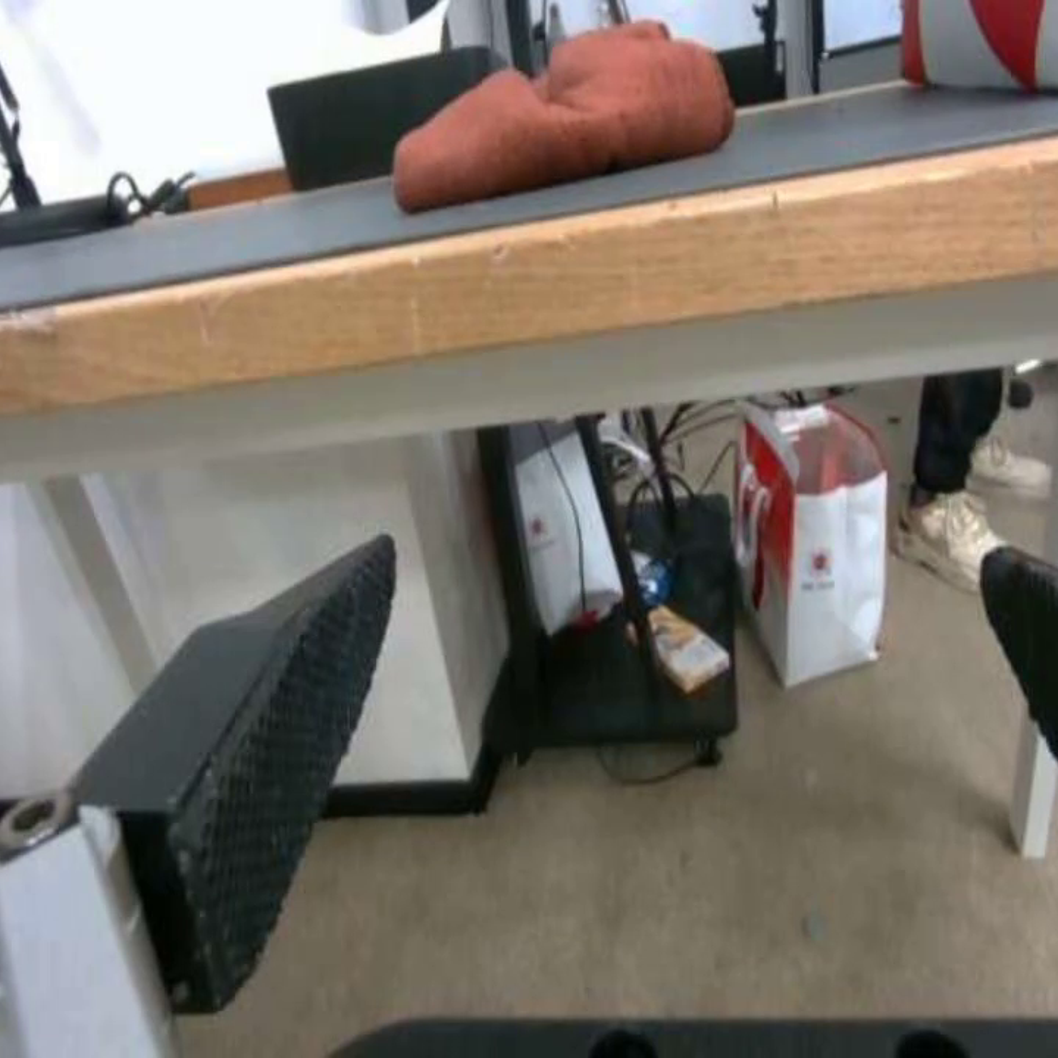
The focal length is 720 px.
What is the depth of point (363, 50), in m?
0.800
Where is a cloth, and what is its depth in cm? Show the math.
Position in the image: (958, 413)
Edges: (919, 427), (983, 434)
Span in pixels = sqrt((983 - 919)^2 + (434 - 427)^2) = 64 px
Actual span ≈ 12.8 cm
Distance from the camera = focal length * actual span / span in pixels = 720 * 12.8 / 64 = 144.0 cm
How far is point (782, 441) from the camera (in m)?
1.218
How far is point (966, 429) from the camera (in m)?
1.491
